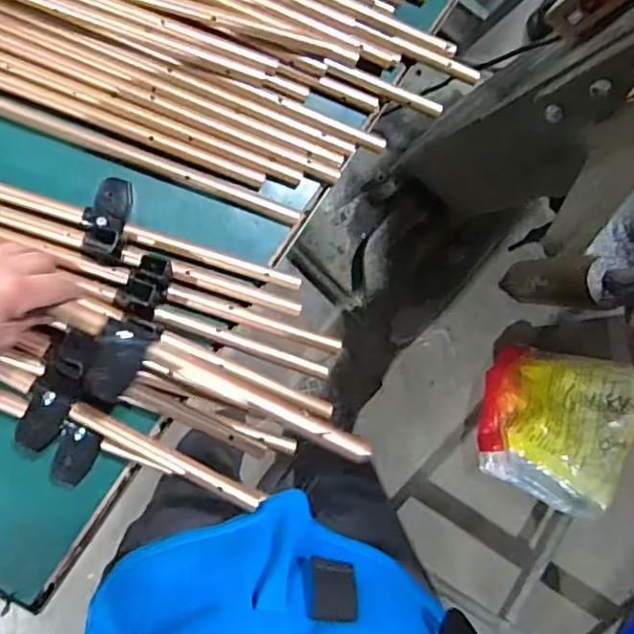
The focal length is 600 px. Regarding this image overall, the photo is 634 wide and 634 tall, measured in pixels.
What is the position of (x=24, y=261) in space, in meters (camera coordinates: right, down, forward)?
(-0.204, -0.040, 0.405)

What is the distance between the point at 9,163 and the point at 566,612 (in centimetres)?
143.7

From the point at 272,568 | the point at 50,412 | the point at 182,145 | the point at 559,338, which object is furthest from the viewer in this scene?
the point at 559,338

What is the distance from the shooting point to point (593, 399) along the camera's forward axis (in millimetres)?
1345

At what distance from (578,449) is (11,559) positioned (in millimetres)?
1108

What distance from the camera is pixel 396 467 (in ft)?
4.632

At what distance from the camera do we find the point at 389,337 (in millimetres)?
1320

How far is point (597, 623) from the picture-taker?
1424 mm

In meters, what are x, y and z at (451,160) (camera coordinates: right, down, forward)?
(0.247, -0.296, 1.115)

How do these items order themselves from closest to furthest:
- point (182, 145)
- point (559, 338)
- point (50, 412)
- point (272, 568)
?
point (272, 568) < point (50, 412) < point (182, 145) < point (559, 338)

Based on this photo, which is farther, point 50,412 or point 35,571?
point 35,571

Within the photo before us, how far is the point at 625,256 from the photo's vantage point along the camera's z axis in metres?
0.469

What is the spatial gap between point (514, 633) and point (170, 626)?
113.9 centimetres

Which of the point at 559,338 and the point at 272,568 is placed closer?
the point at 272,568

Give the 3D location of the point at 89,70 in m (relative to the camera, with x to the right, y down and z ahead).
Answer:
(-0.218, -0.237, 0.543)

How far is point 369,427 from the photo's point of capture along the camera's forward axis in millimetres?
1396

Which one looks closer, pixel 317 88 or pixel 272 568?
pixel 272 568

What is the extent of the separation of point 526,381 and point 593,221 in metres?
0.899

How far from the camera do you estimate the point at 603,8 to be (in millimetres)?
616

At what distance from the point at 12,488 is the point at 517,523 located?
1.210 meters

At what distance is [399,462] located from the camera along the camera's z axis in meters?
1.412

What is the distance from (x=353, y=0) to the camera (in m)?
0.586

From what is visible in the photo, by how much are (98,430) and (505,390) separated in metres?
1.005
